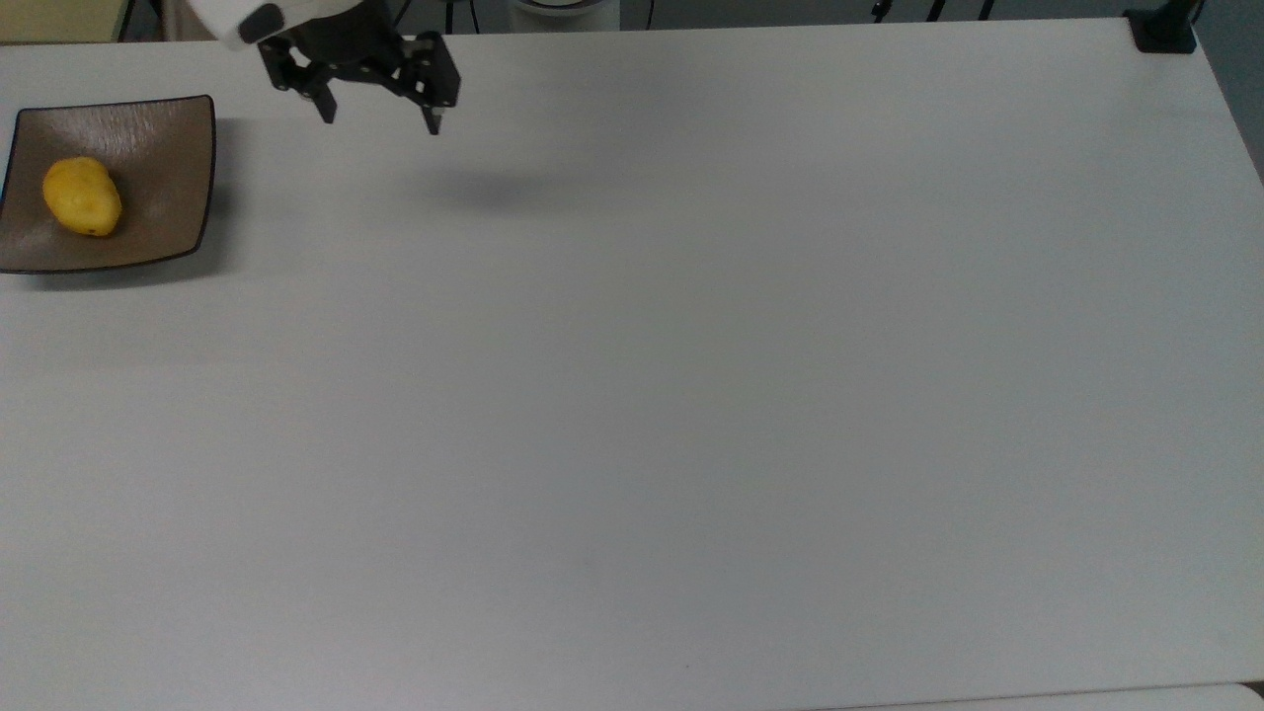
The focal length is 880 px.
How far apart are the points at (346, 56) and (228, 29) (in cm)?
9.3
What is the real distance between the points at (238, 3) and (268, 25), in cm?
2.3
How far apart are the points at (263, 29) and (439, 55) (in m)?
0.143
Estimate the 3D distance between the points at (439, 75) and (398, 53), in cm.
3.4
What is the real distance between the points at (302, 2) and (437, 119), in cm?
18.3
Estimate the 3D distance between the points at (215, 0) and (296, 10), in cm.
4.9
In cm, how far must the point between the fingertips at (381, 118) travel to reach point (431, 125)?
5.1
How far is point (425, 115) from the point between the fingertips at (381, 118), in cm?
5.6
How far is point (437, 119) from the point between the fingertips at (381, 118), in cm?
5.7
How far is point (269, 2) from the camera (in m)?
0.571
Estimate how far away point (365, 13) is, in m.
0.627
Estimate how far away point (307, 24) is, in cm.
61.6
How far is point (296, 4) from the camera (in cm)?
58.2
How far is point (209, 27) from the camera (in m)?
0.575
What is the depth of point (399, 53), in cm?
68.0
